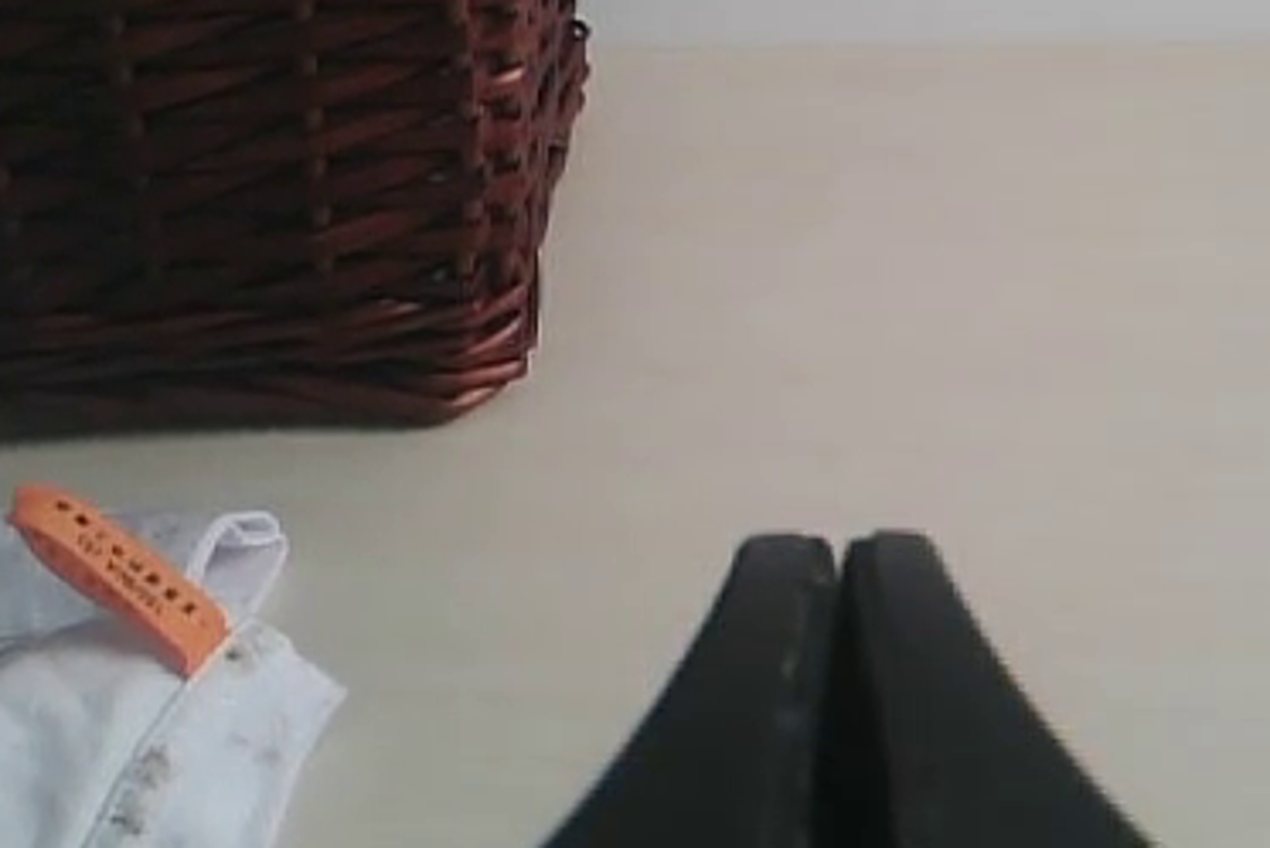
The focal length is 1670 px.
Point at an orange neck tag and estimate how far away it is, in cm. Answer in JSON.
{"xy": [80, 543], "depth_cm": 35.9}
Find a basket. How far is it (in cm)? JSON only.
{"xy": [165, 76], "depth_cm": 41.1}
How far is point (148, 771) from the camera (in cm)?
36.0
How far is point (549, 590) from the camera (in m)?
0.41
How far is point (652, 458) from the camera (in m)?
0.45
